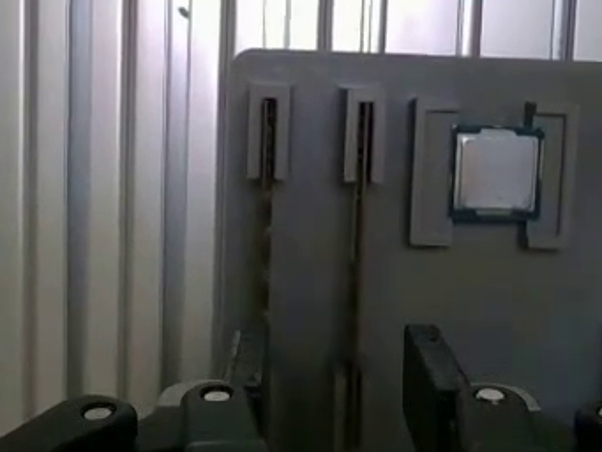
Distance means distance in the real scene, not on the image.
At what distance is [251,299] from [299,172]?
0.183 ft

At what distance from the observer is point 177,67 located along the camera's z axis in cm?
27.8

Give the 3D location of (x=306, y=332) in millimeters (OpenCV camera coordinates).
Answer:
(2, 43, 291)

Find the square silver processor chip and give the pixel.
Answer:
[493,172]

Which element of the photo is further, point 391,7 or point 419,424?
point 391,7

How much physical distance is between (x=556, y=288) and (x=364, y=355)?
8.4cm

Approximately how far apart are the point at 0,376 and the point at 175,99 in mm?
138

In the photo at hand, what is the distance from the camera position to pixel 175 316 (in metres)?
0.296

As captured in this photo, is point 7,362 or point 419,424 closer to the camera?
point 419,424

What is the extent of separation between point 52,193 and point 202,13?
0.096m

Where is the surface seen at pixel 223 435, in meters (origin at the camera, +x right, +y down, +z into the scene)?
(-0.011, 0.030, 0.103)

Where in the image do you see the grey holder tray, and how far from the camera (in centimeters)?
(309,251), 28.5 centimeters

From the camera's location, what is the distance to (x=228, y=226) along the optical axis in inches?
11.17

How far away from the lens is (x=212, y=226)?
28.9cm

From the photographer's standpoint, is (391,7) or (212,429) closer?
(212,429)

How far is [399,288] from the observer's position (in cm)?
29.0

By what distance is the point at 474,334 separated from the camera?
0.295m

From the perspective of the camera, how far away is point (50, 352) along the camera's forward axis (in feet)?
0.971

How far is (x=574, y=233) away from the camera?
28.9 cm
